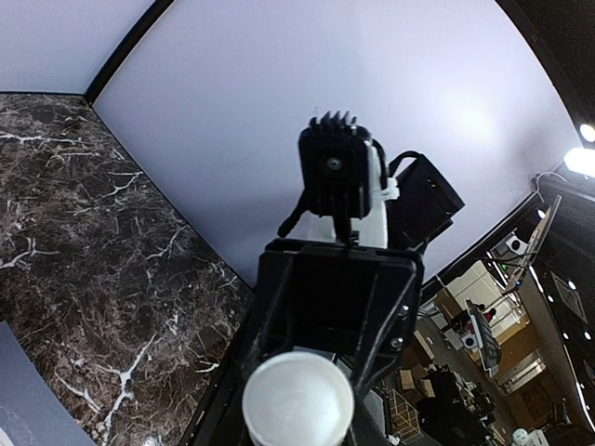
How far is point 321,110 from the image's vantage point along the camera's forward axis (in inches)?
27.22

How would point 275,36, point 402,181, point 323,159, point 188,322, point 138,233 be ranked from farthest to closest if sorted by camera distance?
point 275,36
point 138,233
point 188,322
point 402,181
point 323,159

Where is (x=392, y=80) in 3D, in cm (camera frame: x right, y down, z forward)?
(23.3, -32.5, 64.6)

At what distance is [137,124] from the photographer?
2.537 feet

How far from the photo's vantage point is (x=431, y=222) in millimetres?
231

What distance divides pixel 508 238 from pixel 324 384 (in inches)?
32.55

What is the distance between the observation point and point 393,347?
0.536 feet

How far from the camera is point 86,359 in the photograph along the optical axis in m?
0.326

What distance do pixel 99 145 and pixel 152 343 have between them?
476 mm

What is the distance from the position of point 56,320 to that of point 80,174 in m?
0.320

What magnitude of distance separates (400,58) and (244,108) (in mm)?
382

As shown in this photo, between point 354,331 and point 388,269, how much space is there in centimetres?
5.0

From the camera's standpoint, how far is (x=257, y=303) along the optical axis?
157 millimetres

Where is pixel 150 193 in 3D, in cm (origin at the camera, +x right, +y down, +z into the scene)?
(-32.2, -7.1, 68.7)

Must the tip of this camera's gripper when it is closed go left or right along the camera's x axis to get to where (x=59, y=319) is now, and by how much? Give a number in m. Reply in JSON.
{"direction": "left", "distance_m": 0.302}

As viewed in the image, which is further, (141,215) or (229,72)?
(229,72)

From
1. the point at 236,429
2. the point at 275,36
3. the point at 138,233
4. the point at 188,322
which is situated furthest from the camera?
the point at 275,36

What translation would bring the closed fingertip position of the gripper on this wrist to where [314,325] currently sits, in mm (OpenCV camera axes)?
(13, 10, 102)

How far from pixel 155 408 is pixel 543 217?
0.870 metres

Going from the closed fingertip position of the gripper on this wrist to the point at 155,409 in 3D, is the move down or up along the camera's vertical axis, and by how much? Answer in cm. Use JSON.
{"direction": "down", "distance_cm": 19.5}

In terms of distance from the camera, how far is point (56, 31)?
470 mm

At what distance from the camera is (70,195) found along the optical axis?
0.475 m

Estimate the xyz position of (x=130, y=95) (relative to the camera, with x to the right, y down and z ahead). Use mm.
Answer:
(-438, -355, 755)

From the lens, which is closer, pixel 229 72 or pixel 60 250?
pixel 60 250

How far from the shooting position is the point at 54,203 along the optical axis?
1.424 ft

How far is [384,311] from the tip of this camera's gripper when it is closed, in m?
0.065

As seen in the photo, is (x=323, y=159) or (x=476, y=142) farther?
(x=476, y=142)
